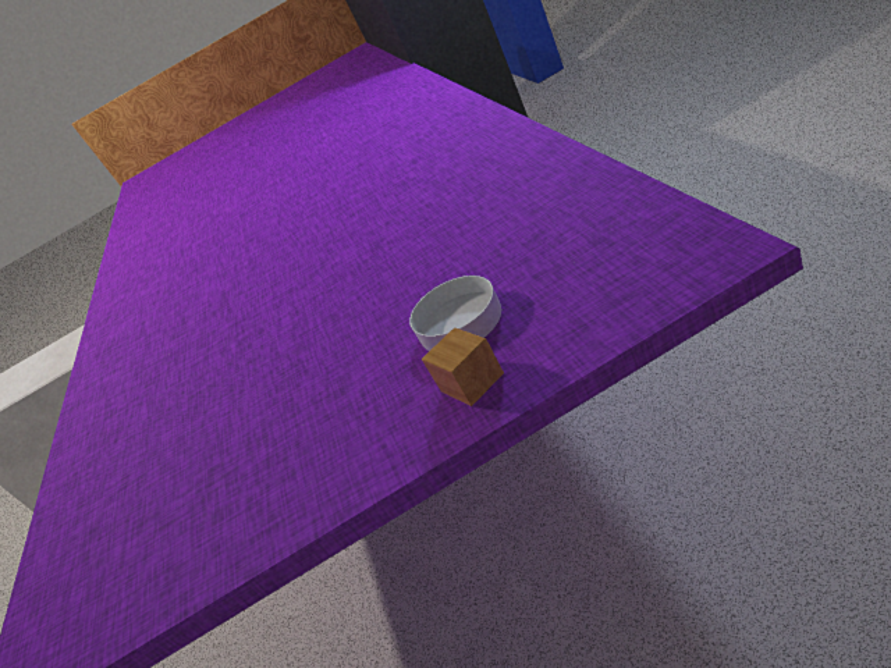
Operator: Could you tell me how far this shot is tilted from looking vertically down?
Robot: 57 deg
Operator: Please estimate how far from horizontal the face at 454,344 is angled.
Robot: 0 deg
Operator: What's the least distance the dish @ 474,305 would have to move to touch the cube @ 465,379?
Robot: 0.026 m
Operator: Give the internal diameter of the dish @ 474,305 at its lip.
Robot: 0.103 m
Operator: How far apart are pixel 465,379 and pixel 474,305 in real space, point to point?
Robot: 0.165 m
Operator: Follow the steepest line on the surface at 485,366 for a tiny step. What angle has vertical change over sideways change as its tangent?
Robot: 90 deg
